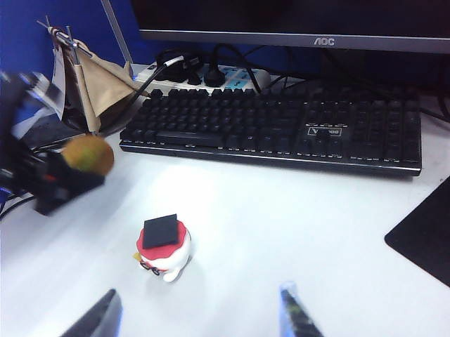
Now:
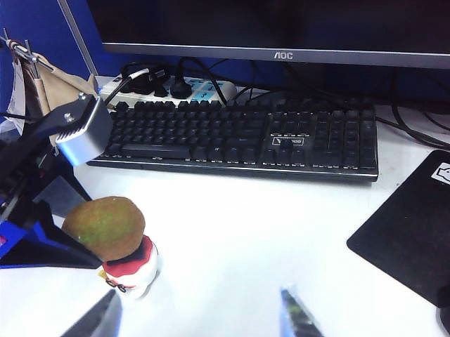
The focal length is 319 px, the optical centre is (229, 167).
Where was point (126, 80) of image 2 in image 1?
[161, 67]
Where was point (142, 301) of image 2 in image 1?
[174, 284]
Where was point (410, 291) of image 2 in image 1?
out of view
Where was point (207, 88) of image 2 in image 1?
[241, 76]
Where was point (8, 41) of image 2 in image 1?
[49, 28]
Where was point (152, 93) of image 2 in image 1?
[186, 81]
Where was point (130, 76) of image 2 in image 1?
[165, 63]
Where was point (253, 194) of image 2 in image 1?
[286, 185]
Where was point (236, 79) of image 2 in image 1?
[271, 68]
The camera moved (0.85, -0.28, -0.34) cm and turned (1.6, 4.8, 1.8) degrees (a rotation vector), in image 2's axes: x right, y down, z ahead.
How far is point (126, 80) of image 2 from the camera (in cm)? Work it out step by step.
In image 1: (161, 67)
Lens distortion: small
Without the rotation = (161, 67) rotated by (-1.6, -4.8, -1.8) degrees = (130, 77)
Disparity in x = 130 - 126 = 4 px, too small to triangulate
Depth ≈ 55.4 cm
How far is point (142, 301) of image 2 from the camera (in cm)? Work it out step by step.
In image 1: (174, 284)
Lens distortion: small
Without the rotation = (174, 284) rotated by (-1.6, -4.8, -1.8) degrees = (149, 299)
Disparity in x = 149 - 142 = 7 px, too small to triangulate
Depth ≈ 33.4 cm
